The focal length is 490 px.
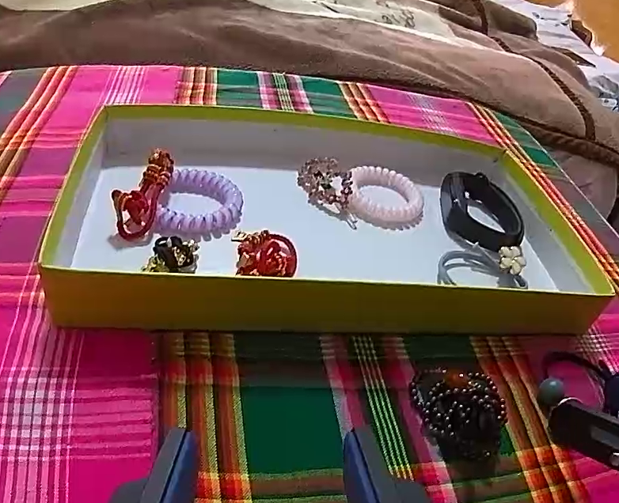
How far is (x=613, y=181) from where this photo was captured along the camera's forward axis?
2.990 ft

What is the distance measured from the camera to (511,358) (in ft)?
0.72

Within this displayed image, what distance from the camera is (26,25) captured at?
2.046 ft

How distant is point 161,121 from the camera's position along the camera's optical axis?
282 mm

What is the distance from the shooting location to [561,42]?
1337mm

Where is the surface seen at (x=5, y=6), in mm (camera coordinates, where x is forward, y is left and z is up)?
(647, 507, 448)

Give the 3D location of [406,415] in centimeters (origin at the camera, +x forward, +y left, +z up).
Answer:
(18.5, -4.0, -6.5)

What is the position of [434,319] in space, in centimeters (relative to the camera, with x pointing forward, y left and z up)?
(21.2, -5.7, -3.0)

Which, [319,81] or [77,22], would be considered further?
[77,22]

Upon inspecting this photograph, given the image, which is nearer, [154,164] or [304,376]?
[304,376]

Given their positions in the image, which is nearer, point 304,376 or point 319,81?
point 304,376

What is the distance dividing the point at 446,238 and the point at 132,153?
19.7 cm

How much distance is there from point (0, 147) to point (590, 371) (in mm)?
388

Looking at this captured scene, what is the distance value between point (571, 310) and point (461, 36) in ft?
3.68

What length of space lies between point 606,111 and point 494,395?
1.05 metres

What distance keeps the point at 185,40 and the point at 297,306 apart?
2.076 feet

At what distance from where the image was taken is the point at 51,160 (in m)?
0.27

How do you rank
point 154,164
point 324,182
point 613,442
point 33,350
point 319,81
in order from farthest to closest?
point 319,81, point 324,182, point 154,164, point 33,350, point 613,442

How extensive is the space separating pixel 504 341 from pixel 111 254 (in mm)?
198

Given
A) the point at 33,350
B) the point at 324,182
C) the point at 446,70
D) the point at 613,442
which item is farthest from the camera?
the point at 446,70

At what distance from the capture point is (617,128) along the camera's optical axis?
920mm

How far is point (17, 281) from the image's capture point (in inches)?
7.63

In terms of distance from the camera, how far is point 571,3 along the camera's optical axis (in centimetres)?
156.6
